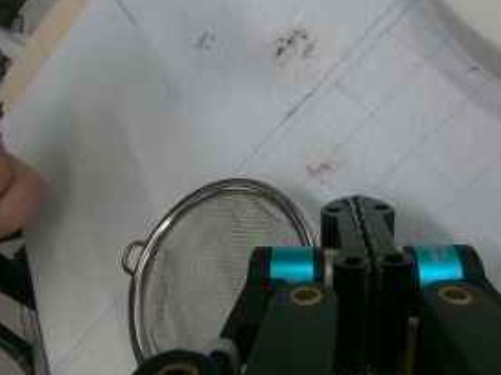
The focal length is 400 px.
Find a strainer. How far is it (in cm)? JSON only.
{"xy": [236, 215], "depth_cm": 13.4}
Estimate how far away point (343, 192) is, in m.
0.124
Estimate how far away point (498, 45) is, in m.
0.101
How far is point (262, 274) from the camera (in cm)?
7.9
